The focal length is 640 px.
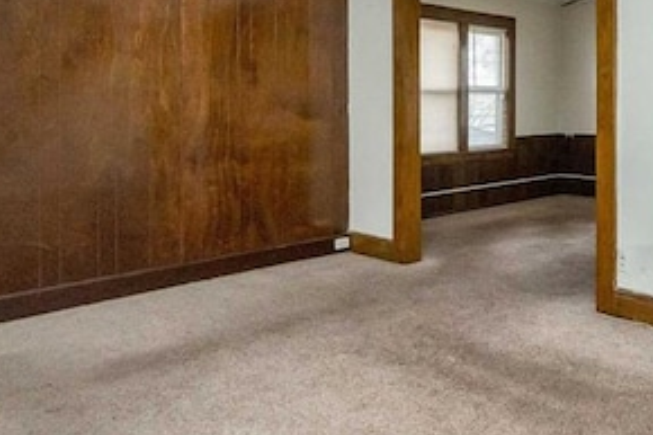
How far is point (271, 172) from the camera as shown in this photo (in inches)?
196

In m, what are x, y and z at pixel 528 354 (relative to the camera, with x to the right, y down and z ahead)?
(0.99, 0.66, 3.05)

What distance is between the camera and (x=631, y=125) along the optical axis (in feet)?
10.9

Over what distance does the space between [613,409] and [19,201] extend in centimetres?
336

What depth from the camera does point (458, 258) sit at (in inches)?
203

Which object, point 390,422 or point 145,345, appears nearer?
point 390,422

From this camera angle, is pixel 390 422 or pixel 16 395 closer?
pixel 390 422

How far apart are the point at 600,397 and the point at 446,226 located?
413 centimetres

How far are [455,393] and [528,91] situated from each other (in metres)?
6.10

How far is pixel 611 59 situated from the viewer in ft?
11.0

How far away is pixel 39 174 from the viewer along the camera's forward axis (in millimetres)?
4064

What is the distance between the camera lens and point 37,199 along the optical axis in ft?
13.3

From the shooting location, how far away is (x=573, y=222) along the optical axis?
256 inches

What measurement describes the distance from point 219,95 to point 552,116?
5290mm

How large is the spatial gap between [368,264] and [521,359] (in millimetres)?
2135

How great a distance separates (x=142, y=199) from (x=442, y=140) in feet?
12.5

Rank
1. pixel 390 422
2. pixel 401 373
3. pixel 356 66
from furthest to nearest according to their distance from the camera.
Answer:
1. pixel 356 66
2. pixel 401 373
3. pixel 390 422

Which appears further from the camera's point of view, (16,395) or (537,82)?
(537,82)

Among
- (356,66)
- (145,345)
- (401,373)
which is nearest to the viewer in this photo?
(401,373)

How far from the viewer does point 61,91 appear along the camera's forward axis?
4078mm

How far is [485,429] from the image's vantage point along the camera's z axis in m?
2.36

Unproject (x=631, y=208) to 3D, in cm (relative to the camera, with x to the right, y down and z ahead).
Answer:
(173, -5, 339)

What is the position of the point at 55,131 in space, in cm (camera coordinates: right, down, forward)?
(-156, -53, 408)
